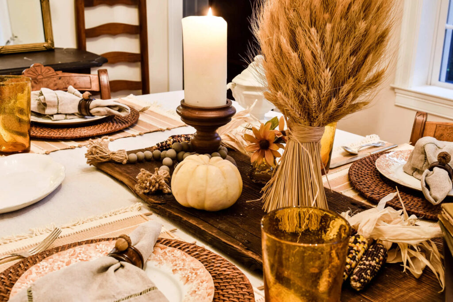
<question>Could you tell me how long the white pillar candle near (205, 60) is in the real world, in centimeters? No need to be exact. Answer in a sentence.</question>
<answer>The true length of the white pillar candle near (205, 60), not its pixel size, is 19 cm.</answer>
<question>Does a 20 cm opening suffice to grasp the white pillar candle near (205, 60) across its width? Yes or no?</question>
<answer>yes</answer>
